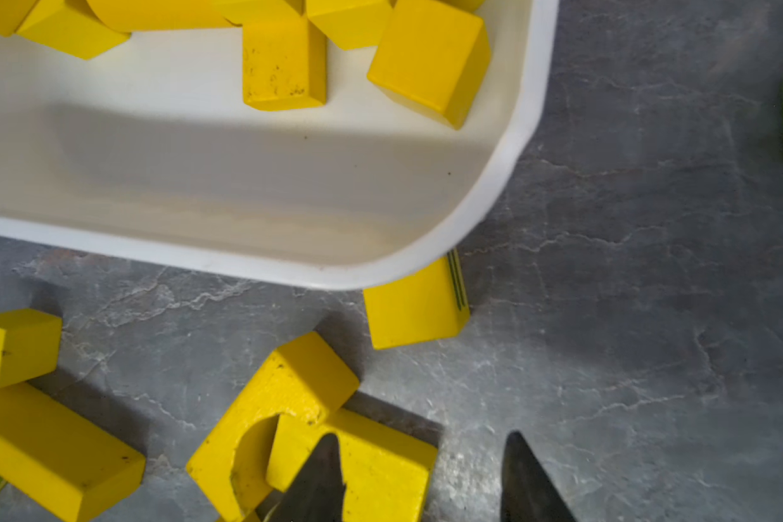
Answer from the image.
Quick one: left or right to line the gripper up with the white tray at pixel 115,154?
1: left
2: right
1
For the yellow block at pixel 69,465 to reach the white tray at pixel 115,154, which vertical direction in the image does it need to move?
1: down
2: up
2
would moving the gripper left put more distance between it and the yellow block at pixel 69,465?
1: Yes
2: No
2
